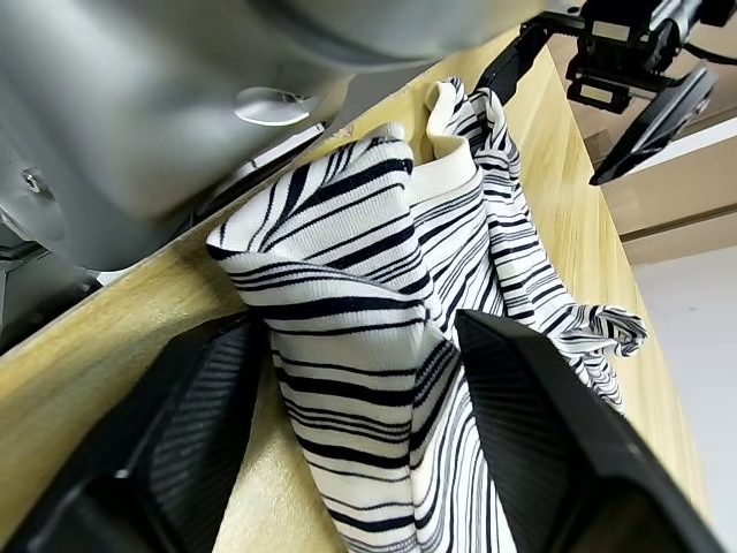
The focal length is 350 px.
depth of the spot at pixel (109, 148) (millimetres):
77
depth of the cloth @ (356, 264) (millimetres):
99
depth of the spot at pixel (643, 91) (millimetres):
226
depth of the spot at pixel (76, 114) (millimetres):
71
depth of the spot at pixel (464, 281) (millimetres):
163
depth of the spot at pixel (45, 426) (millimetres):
62
